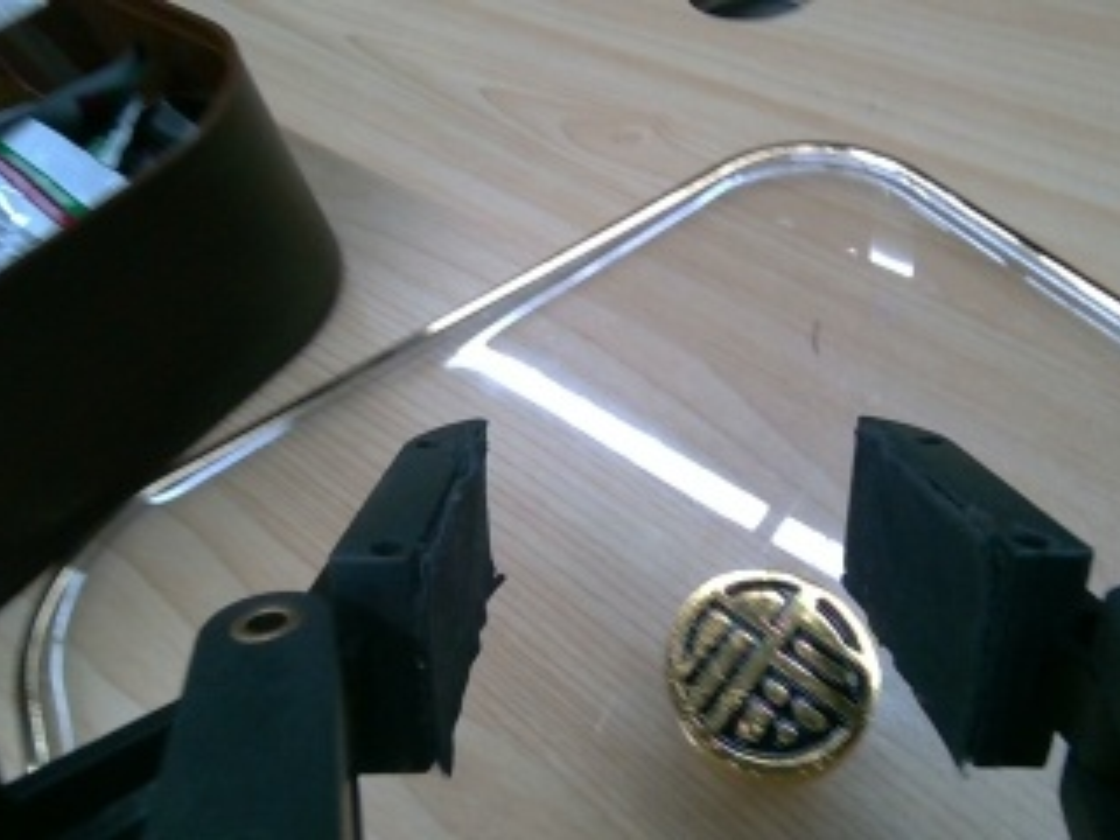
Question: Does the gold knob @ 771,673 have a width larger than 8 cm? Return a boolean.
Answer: false

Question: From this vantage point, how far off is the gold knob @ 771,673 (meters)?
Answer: Around 0.145 m.

